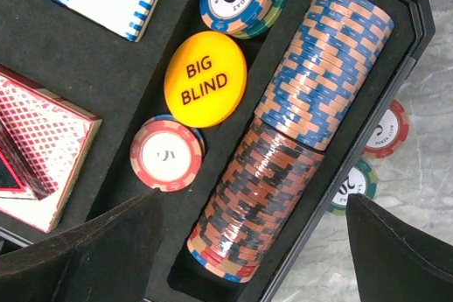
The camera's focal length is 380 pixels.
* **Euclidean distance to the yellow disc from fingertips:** 7.5 cm
